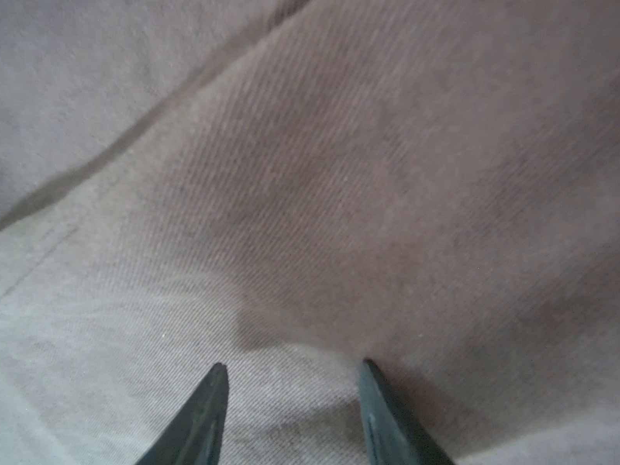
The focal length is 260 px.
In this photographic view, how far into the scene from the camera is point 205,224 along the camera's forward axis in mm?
93

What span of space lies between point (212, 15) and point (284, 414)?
139 millimetres

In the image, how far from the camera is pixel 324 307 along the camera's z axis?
0.307 feet

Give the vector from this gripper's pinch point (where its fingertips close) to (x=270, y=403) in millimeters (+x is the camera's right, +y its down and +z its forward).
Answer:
(-10, 20, 17)

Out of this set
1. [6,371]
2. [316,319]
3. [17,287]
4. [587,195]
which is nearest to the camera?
[587,195]

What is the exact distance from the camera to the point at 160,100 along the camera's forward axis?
83 mm

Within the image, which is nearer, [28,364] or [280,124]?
[280,124]

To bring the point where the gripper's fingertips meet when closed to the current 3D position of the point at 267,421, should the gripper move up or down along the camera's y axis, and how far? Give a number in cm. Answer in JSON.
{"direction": "down", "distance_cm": 2.9}

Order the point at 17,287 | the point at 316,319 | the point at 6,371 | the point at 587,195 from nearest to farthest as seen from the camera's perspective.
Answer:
the point at 587,195 → the point at 316,319 → the point at 17,287 → the point at 6,371

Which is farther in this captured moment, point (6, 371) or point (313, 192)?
point (6, 371)

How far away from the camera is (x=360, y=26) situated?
0.069 m

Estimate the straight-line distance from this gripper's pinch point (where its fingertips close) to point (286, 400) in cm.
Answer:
2.2

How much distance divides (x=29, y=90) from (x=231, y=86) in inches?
3.25

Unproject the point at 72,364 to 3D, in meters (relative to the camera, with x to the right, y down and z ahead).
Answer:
(-0.121, 0.063, 0.125)

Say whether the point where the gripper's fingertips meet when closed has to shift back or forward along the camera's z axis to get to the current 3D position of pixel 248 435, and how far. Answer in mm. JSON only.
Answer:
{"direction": "forward", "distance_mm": 24}

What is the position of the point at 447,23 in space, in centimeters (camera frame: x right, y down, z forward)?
(3.3, -4.8, 6.5)

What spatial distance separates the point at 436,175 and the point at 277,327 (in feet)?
0.240

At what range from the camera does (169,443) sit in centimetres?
5.9

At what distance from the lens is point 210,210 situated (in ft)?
0.301

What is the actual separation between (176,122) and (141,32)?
2.7cm

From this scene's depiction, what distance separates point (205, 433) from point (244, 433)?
0.062 m

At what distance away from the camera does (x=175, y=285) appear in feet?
0.340

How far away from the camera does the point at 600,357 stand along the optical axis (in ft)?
0.264

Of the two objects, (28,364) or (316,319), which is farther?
(28,364)

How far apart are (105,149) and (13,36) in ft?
0.161

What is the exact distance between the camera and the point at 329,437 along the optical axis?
11.0cm

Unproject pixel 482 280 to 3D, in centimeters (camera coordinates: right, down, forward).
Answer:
(5.1, 1.3, 8.1)
